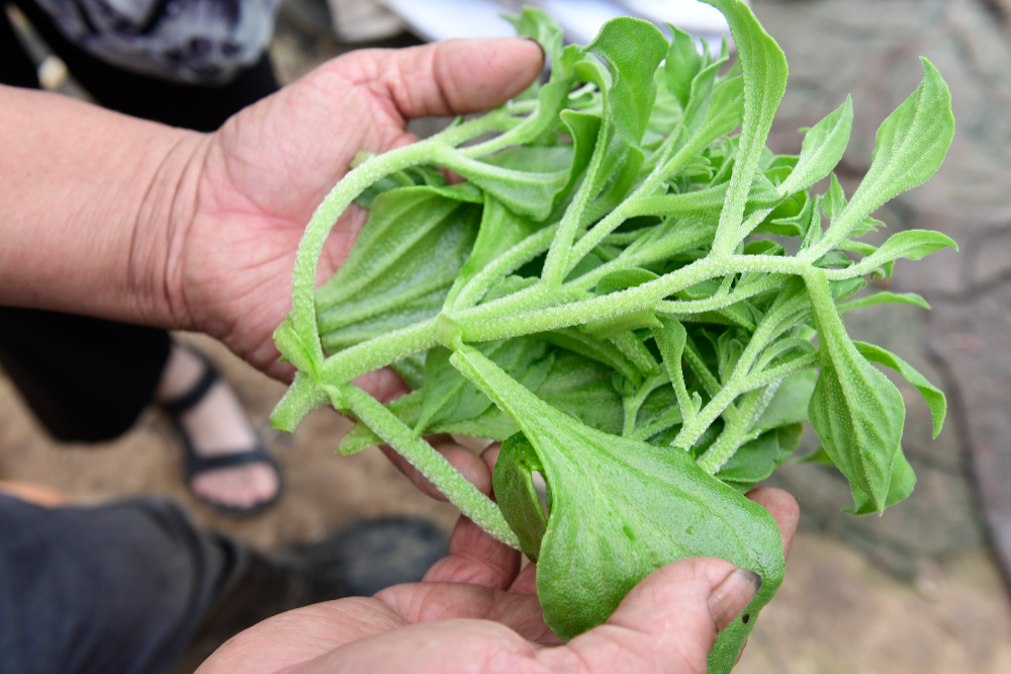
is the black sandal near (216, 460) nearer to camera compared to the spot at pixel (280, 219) No.
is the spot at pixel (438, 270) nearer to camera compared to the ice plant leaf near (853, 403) No.
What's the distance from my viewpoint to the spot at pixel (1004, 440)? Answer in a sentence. The range from the camera to the spot at pixel (1004, 440) is 66.1cm.
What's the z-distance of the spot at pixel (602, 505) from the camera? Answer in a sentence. The spot at pixel (602, 505) lies at roughly 27.7cm from the camera.
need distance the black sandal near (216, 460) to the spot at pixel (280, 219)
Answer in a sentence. Measured in 3D, the distance from the black sandal near (216, 460) to the spot at pixel (280, 219) is 35.3cm.
